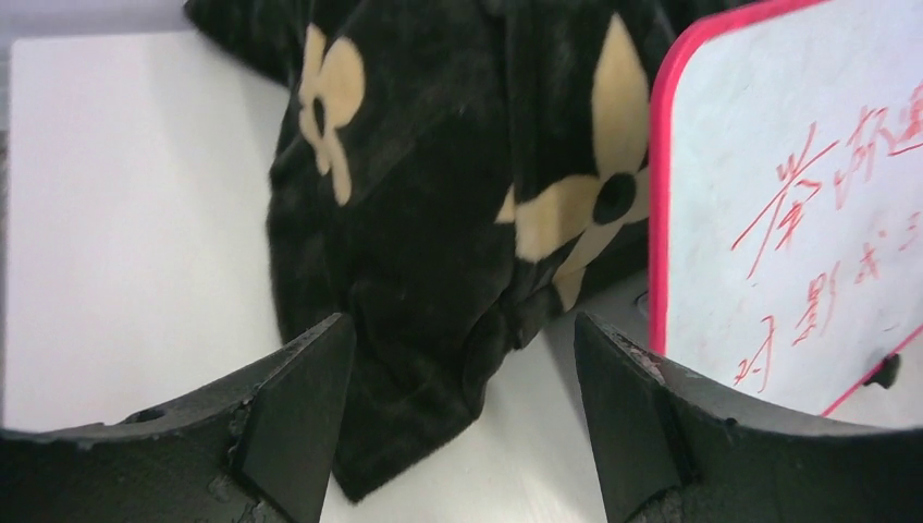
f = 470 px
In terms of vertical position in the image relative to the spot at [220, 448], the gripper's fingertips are further up.
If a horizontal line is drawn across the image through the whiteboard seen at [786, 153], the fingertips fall below it.
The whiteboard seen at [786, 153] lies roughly 0.159 metres from the fingertips.
